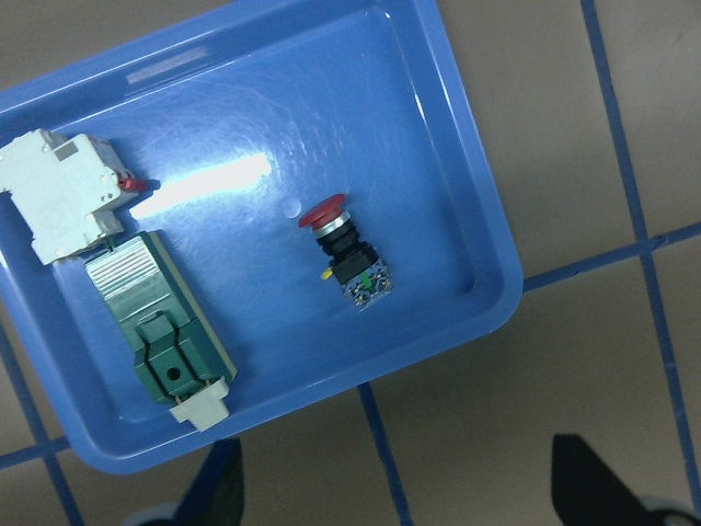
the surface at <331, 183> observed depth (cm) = 36.7
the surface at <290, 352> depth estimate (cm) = 38.1
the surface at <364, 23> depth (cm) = 35.3
